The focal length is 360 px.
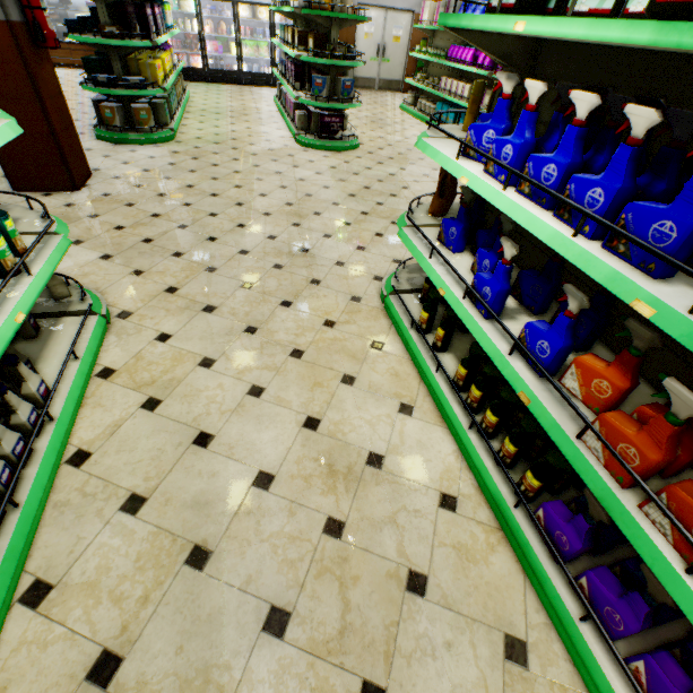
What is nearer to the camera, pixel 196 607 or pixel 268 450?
pixel 196 607

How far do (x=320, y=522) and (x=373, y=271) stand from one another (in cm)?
249

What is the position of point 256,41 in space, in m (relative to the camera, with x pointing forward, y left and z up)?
(10.92, 2.76, 9.29)

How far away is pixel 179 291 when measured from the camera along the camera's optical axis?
3.09m

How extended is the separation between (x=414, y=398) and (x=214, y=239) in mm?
2761

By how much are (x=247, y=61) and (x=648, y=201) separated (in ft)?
46.7

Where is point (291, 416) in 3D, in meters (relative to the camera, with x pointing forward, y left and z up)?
(2.25, 0.35, -0.43)

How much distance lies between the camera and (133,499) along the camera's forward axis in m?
1.79

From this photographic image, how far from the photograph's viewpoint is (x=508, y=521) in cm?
177

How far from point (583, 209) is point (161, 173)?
5541 mm

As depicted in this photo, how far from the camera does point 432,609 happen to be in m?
1.57

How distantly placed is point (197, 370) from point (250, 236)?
202cm

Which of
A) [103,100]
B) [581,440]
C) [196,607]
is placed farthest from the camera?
[103,100]

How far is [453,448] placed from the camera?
219 cm

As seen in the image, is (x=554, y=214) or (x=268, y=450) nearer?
(x=554, y=214)

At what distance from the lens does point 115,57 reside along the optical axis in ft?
18.0

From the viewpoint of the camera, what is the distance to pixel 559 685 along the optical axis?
143 cm

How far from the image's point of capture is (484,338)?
1829mm

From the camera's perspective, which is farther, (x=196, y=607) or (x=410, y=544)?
(x=410, y=544)

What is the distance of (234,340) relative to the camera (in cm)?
270

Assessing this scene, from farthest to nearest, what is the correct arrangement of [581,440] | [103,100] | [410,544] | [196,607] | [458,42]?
[458,42] → [103,100] → [410,544] → [196,607] → [581,440]

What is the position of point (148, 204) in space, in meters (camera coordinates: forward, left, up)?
(4.32, 2.38, 1.71)

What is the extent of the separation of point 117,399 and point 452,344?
2.27 m
